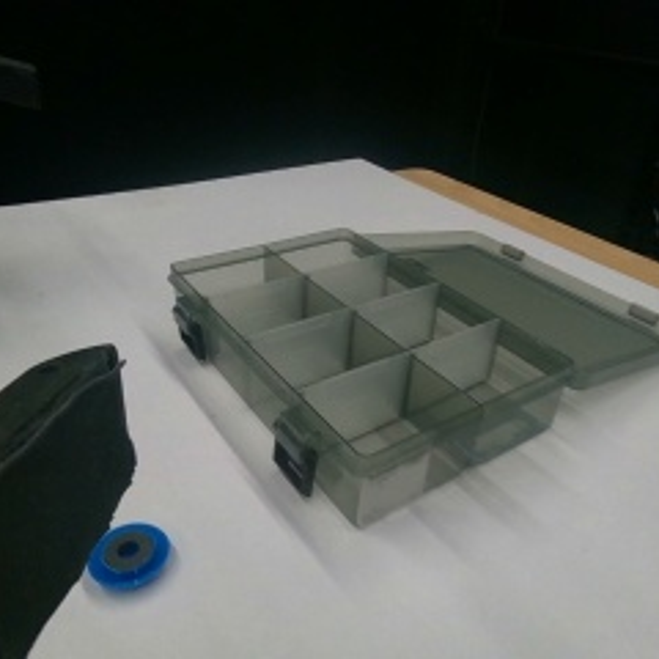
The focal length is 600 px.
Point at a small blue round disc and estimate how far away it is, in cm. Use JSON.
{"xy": [133, 550], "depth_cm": 22.6}
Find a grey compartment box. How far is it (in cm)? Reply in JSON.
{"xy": [339, 314], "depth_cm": 31.6}
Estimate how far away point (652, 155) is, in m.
1.455
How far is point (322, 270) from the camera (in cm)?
36.0
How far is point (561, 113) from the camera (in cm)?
146.9
